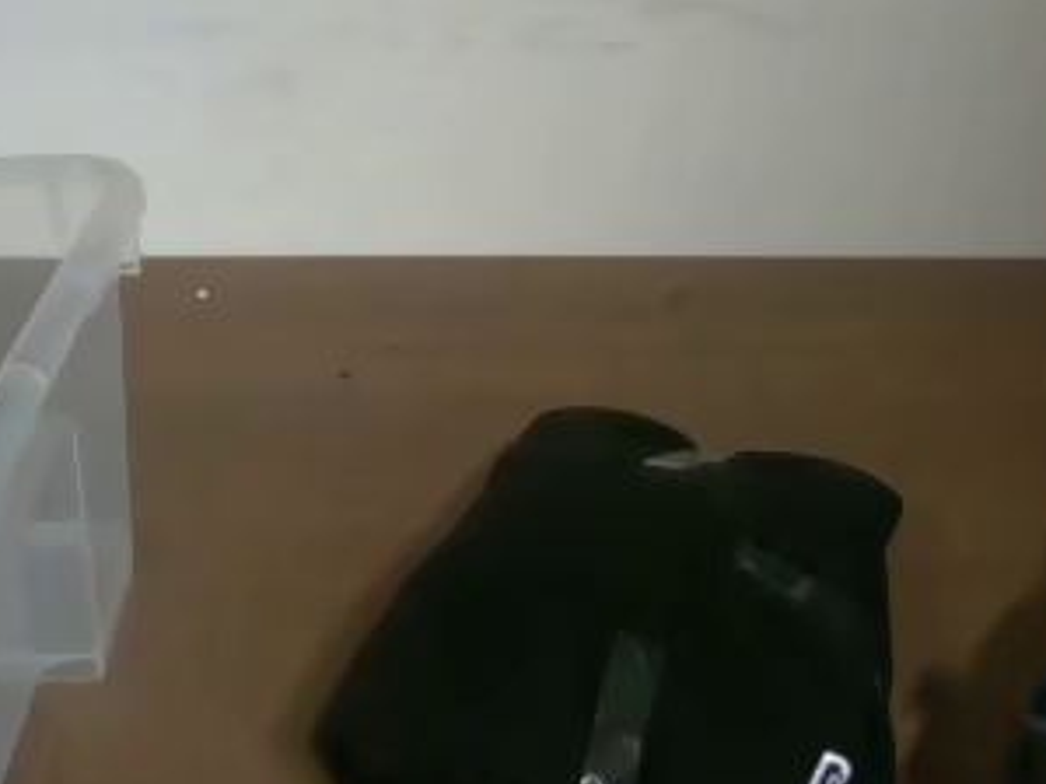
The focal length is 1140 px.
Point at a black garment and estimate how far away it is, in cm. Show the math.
Location: (624, 544)
Opposite edges: (412, 575), (891, 741)
Size in the image = √((891 - 412)² + (741 - 575)²) = 507 px
Real size ≈ 13.1 cm
Depth = focal length · real size / size in the image = 1140 · 13.1 / 507 = 29.5 cm
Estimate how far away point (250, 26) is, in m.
0.577
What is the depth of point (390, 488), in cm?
44.1
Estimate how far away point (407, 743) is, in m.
0.286
